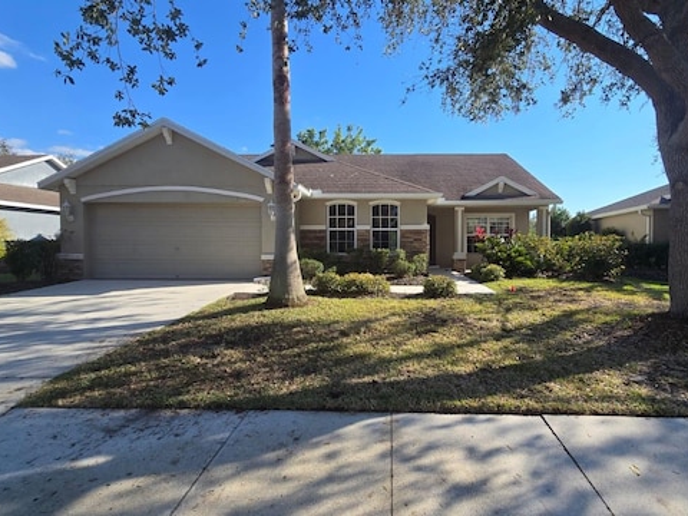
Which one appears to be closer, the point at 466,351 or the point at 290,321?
the point at 466,351

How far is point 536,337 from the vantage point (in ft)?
20.9

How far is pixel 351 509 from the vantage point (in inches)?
107

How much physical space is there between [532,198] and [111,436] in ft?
52.8

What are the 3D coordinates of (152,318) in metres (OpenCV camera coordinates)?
(-3.32, 1.07, 8.35)

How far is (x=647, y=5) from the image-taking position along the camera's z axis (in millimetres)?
6583

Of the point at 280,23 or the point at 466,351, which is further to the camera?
the point at 280,23

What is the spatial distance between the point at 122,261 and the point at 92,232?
125 cm

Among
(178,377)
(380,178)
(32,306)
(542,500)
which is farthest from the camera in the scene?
(380,178)

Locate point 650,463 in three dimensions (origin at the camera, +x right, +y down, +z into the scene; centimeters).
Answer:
(217, 146, 305)

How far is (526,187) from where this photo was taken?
1774 cm

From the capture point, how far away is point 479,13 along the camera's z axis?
20.3ft

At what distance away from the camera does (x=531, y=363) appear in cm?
522

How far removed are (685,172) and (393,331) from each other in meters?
4.65

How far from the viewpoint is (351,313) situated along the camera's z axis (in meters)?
8.15

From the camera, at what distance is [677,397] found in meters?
4.16

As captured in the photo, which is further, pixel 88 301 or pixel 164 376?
pixel 88 301

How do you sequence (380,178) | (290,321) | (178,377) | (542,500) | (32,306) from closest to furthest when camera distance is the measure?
(542,500), (178,377), (290,321), (32,306), (380,178)

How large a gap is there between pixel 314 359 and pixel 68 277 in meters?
11.8

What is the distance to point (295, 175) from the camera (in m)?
16.7

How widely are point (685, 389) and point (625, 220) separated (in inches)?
791

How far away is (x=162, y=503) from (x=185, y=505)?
143 mm

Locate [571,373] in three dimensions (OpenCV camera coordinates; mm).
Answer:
(2525, 1282, 4865)
